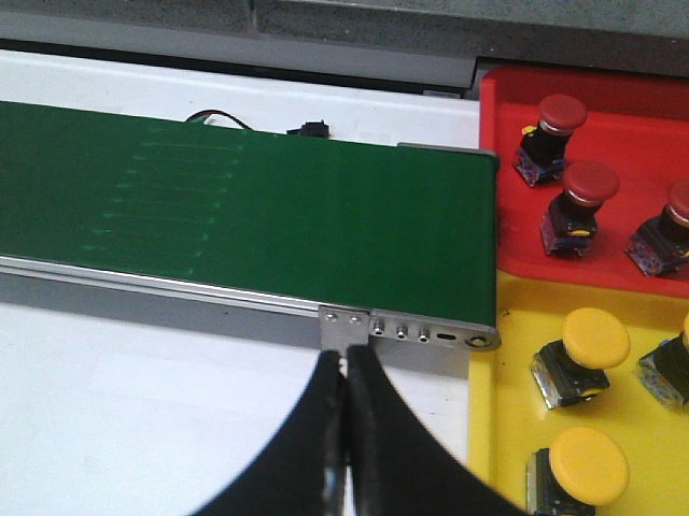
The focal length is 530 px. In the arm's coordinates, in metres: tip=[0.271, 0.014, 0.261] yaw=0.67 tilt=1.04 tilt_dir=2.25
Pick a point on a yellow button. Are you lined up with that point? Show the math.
Yellow button: pixel (589, 467)
Going straight down, the gripper lands: below the image
Offset right in the image ≈ 0.112 m
Offset up in the image ≈ 0.032 m
Image right, in the arm's axes = (cos(yaw), sin(yaw)) = (cos(0.67), sin(0.67)) = (0.784, 0.621)
Image up, in the arm's axes = (-sin(yaw), cos(yaw)) = (-0.621, 0.784)
Move = offset right × image right + offset up × image up = 0.112 × (0.784, 0.621) + 0.032 × (-0.621, 0.784) = (0.068, 0.095) m
New position = tip + move = (0.271, 0.014) + (0.068, 0.095) = (0.339, 0.109) m
Distance to move = √(0.068² + 0.095²) = 0.117 m
Lined up (within 0.02 m)? 0.117 ≥ 0.02, so no
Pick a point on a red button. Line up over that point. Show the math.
Red button: pixel (563, 112)
Going straight down, the gripper lands: below the image
Offset right in the image ≈ 0.166 m
Offset up in the image ≈ 0.296 m
Image right, in the arm's axes = (cos(yaw), sin(yaw)) = (cos(0.67), sin(0.67)) = (0.784, 0.621)
Image up, in the arm's axes = (-sin(yaw), cos(yaw)) = (-0.621, 0.784)
Move = offset right × image right + offset up × image up = 0.166 × (0.784, 0.621) + 0.296 × (-0.621, 0.784) = (-0.054, 0.335) m
New position = tip + move = (0.271, 0.014) + (-0.054, 0.335) = (0.217, 0.349) m
Distance to move = √((-0.054)² + 0.335²) = 0.339 m
Lined up to begin with (within 0.02 m)? 0.339 ≥ 0.02, so no
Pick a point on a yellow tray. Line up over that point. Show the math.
Yellow tray: pixel (510, 419)
Going straight down, the gripper lands: below the image
Offset right in the image ≈ 0.098 m
Offset up in the image ≈ 0.084 m
Image right, in the arm's axes = (cos(yaw), sin(yaw)) = (cos(0.67), sin(0.67)) = (0.784, 0.621)
Image up, in the arm's axes = (-sin(yaw), cos(yaw)) = (-0.621, 0.784)
Move = offset right × image right + offset up × image up = 0.098 × (0.784, 0.621) + 0.084 × (-0.621, 0.784) = (0.025, 0.127) m
New position = tip + move = (0.271, 0.014) + (0.025, 0.127) = (0.296, 0.141) m
Distance to move = √(0.025² + 0.127²) = 0.129 m
Lined up to begin with (within 0.02 m)? 0.129 ≥ 0.02, so no
